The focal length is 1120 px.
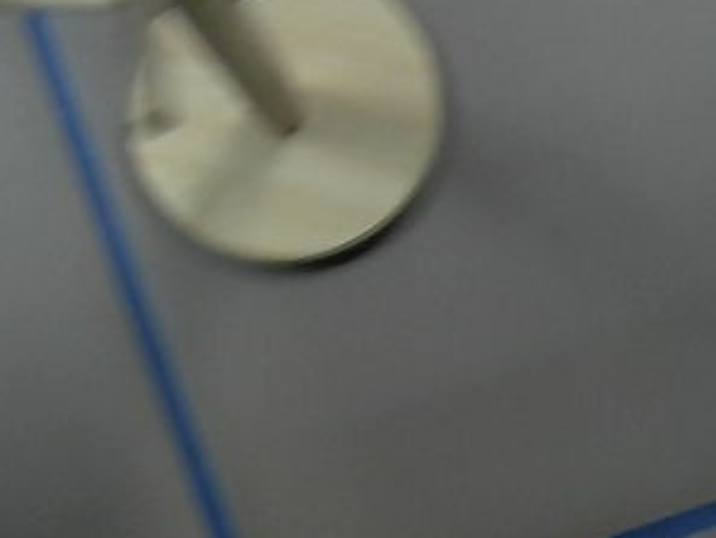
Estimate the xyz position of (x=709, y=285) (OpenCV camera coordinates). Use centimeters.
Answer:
(13.8, 0.7, 43.6)

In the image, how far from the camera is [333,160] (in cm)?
44.8

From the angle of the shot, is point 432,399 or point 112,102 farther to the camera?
point 112,102

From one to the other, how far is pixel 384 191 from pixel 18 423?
0.574 ft

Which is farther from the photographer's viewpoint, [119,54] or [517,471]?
[119,54]

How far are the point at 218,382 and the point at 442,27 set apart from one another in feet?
0.556

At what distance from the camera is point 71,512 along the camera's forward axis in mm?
449

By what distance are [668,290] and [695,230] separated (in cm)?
2.6

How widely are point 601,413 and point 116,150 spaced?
0.223 meters

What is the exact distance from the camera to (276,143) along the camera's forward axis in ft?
1.482

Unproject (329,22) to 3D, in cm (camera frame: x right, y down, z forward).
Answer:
(-1.1, -9.8, 45.6)

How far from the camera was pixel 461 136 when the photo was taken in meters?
0.454

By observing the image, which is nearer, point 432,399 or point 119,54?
point 432,399

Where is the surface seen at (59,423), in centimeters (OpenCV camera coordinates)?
(-12.0, 6.2, 45.4)

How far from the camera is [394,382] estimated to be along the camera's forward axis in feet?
1.454

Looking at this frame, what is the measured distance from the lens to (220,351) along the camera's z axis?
17.78 inches

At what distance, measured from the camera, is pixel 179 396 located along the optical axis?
1.479 feet

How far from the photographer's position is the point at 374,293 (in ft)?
1.472

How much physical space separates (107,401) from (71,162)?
99mm

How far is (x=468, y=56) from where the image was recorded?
45.8 cm

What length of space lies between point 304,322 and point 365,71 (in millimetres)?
103
